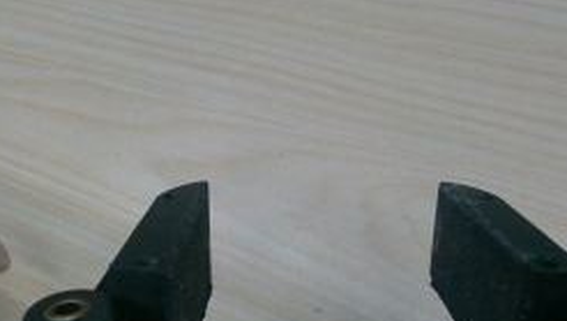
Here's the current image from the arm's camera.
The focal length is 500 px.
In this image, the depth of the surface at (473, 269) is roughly 8.4 cm.
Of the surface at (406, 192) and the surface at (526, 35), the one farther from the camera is the surface at (526, 35).
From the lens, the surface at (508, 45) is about 20.2 cm away.
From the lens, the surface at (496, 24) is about 21.0 cm away.
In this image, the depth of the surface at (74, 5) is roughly 24.6 cm.
